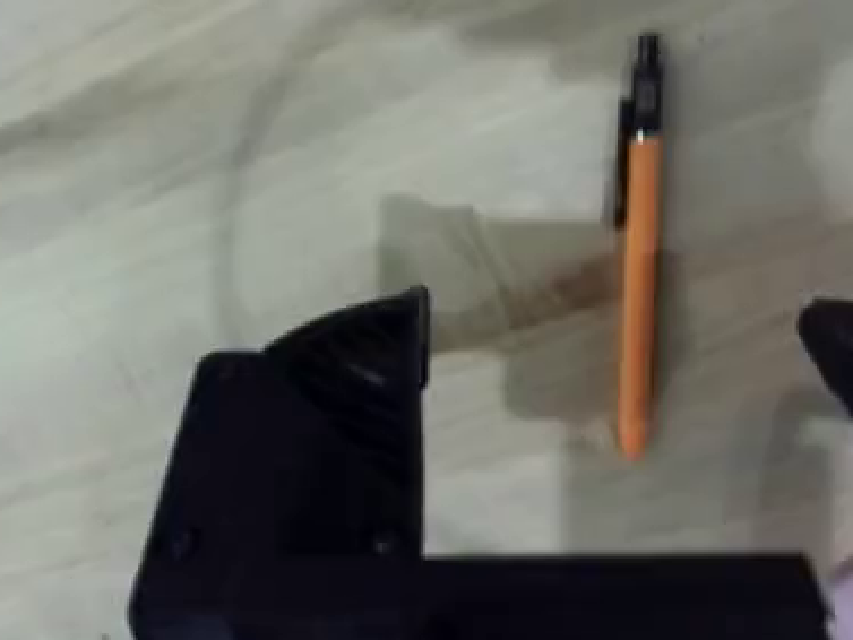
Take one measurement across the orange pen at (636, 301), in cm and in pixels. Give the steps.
Actual size ≈ 15.0 cm
Edges: (634, 460), (642, 37)
Apparent size = √((642 - 634)² + (460 - 37)²) = 423 px
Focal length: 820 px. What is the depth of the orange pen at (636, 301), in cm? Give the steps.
Distance = focal length · actual size / apparent size = 820 · 15.0 / 423 = 29.1 cm
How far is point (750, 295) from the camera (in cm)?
29.2
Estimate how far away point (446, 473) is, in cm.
32.0
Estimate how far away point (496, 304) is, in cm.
30.6
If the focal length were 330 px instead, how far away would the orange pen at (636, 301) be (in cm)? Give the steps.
Distance = focal length · actual size / apparent size = 330 · 15.0 / 423 = 11.7 cm
